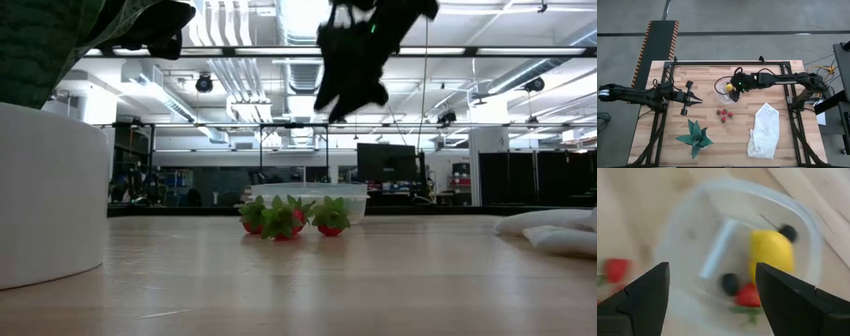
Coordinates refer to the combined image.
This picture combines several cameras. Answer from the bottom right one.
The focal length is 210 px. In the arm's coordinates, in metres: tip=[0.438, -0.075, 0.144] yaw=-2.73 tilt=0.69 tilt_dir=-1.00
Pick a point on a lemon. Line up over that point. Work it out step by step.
Lemon: pixel (771, 252)
Spot straight below the gripper: (723, 289)
Gap right in the picture ≈ 0.053 m
Gap up in the picture ≈ 0.036 m
Picture right, in the arm's axes = (cos(yaw), sin(yaw)) = (cos(-2.73), sin(-2.73)) = (-0.916, -0.400)
Picture up, in the arm's axes = (-sin(yaw), cos(yaw)) = (0.400, -0.916)
Move = gap right × picture right + gap up × picture up = 0.053 × (-0.916, -0.400) + 0.036 × (0.400, -0.916) = (-0.034, -0.054) m
Target = tip + move = (0.438, -0.075) + (-0.034, -0.054) = (0.404, -0.129) m
Length of the move = √((-0.034)² + (-0.054)²) = 0.064 m
Lined up already (within 0.02 m)? 0.064 ≥ 0.02, so no
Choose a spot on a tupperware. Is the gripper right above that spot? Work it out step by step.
Tupperware: pixel (686, 231)
Spot straight below the gripper: (723, 289)
Gap right in the picture ≈ -0.047 m
Gap up in the picture ≈ 0.077 m
Picture right, in the arm's axes = (cos(yaw), sin(yaw)) = (cos(-2.73), sin(-2.73)) = (-0.916, -0.400)
Picture up, in the arm's axes = (-sin(yaw), cos(yaw)) = (0.400, -0.916)
Move = gap right × picture right + gap up × picture up = -0.047 × (-0.916, -0.400) + 0.077 × (0.400, -0.916) = (0.074, -0.052) m
Target = tip + move = (0.438, -0.075) + (0.074, -0.052) = (0.512, -0.127) m
Length of the move = √(0.074² + (-0.052)²) = 0.090 m
Lined up (within 0.02 m)? 0.090 ≥ 0.02, so no
